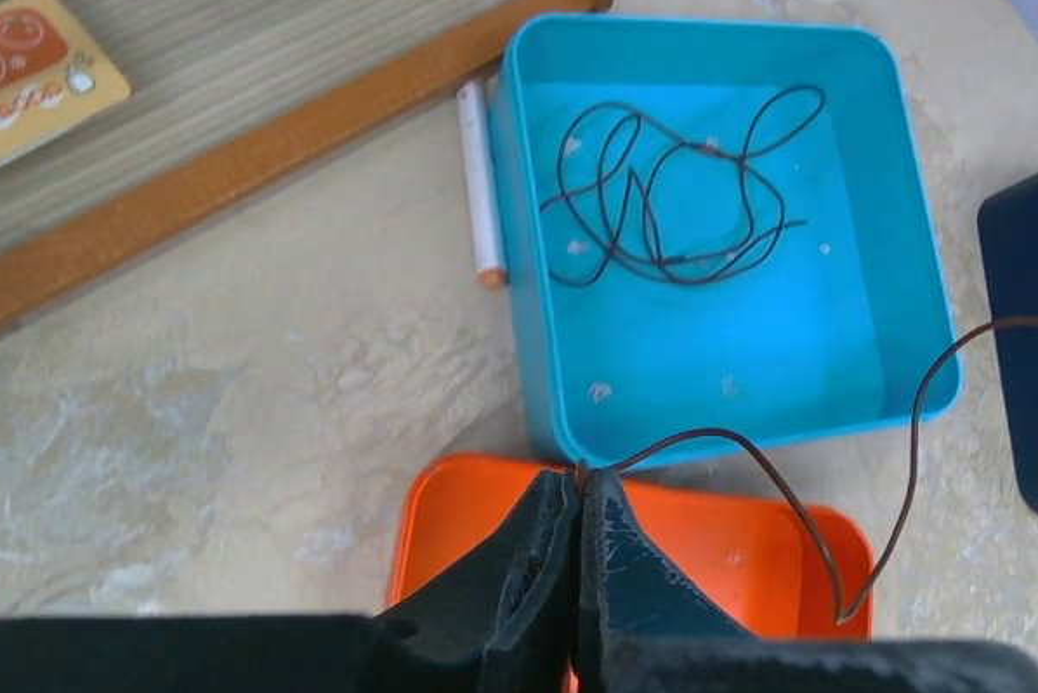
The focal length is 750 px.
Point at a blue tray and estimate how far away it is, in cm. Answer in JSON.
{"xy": [785, 353], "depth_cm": 36.7}
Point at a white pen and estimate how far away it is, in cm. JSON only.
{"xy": [473, 96], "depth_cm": 33.5}
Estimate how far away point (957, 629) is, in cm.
37.2
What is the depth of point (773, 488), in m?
0.356
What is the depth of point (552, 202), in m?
0.340
